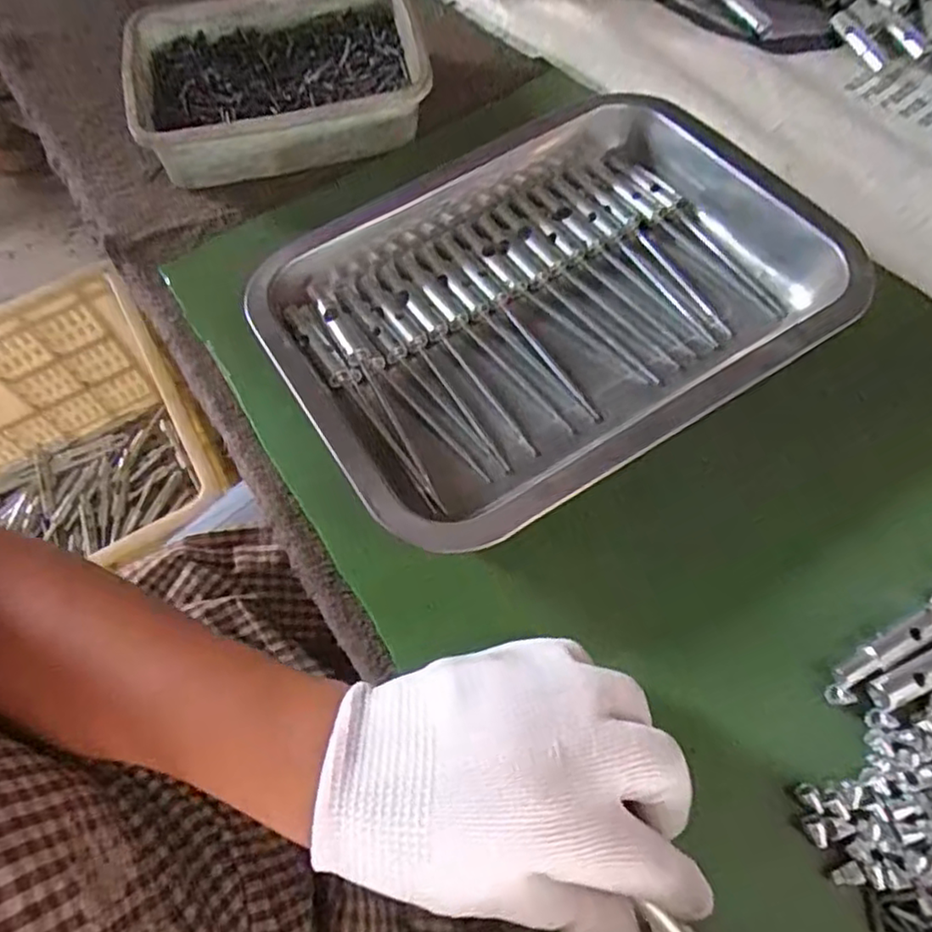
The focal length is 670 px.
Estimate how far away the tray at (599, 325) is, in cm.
32.5
